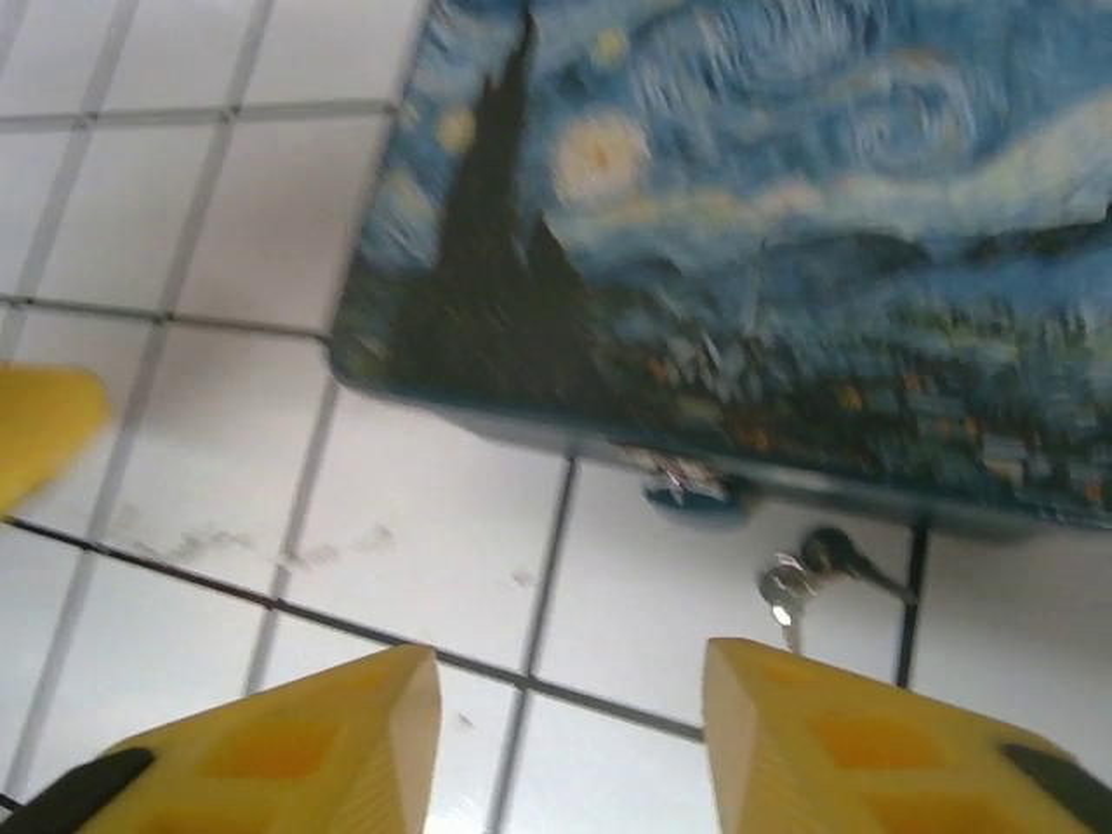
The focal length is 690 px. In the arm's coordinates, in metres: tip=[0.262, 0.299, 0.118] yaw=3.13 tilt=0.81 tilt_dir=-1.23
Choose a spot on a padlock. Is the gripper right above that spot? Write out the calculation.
Padlock: pixel (695, 494)
Where the gripper would land: (705, 648)
Offset right in the image ≈ 0.006 m
Offset up in the image ≈ 0.038 m
Image right, in the arm's axes = (cos(yaw), sin(yaw)) = (cos(3.13), sin(3.13)) = (-1.000, 0.012)
Image up, in the arm's axes = (-sin(yaw), cos(yaw)) = (-0.012, -1.000)
Move = offset right × image right + offset up × image up = 0.006 × (-1.000, 0.012) + 0.038 × (-0.012, -1.000) = (-0.006, -0.038) m
Target = tip + move = (0.262, 0.299) + (-0.006, -0.038) = (0.256, 0.261) m
Length of the move = √((-0.006)² + (-0.038)²) = 0.038 m
Lined up (within 0.02 m)? 0.038 ≥ 0.02, so no
